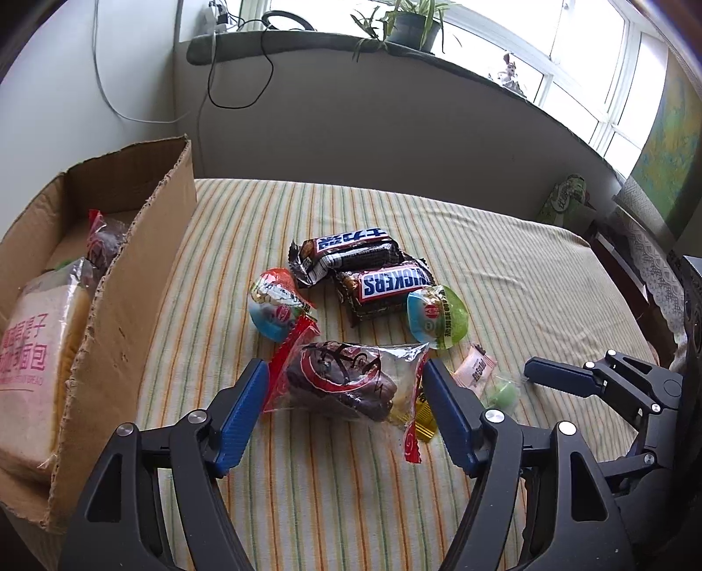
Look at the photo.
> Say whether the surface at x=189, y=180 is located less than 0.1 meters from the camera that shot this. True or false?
False.
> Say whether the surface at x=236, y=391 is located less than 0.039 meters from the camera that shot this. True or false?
False.
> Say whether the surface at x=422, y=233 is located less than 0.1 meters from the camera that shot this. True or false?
False.
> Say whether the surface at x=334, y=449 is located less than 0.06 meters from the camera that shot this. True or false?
False.
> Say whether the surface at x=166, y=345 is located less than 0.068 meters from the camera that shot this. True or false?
False.
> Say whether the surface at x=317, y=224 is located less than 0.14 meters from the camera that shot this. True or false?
False.
